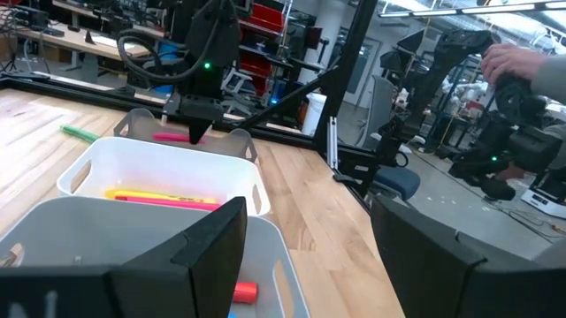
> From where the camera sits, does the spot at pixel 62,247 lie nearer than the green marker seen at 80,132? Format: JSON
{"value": true}
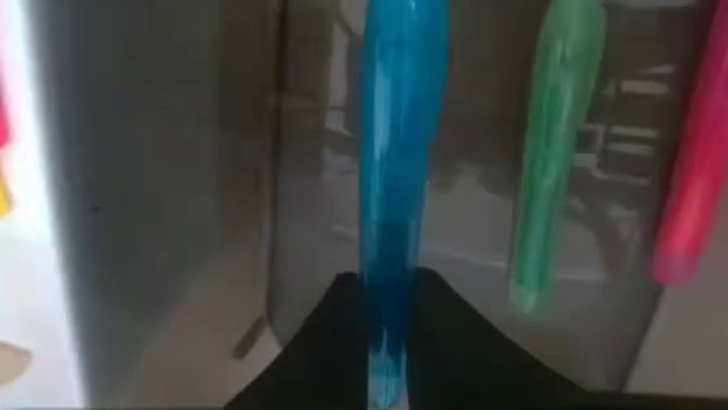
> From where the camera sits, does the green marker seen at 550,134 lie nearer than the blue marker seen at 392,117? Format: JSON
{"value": false}
